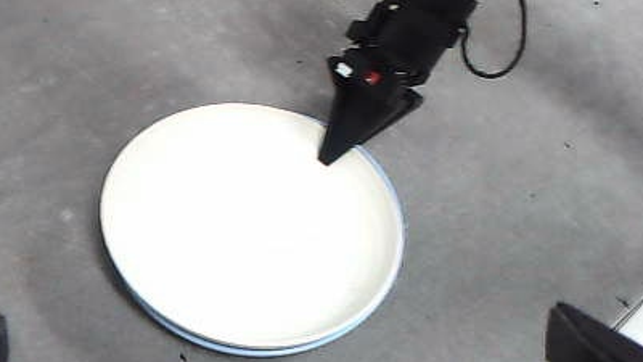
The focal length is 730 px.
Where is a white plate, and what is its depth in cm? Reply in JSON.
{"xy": [253, 246], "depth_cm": 50.0}
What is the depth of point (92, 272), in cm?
48.0
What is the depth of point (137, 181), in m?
0.516
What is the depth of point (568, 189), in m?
0.606
